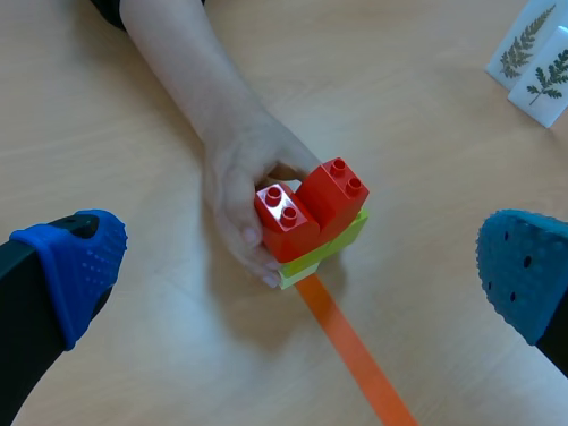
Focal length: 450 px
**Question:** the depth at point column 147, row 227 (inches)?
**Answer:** About 13.6 in from the camera.

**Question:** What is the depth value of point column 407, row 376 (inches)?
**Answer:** Approximately 12.2 in.

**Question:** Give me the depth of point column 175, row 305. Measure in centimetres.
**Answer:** Its depth is about 31.2 cm.

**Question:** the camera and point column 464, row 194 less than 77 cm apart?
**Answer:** yes

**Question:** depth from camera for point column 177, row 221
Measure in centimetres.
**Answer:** That's 35.4 cm.

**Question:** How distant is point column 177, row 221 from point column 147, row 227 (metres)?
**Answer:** It comes to 0.023 m.

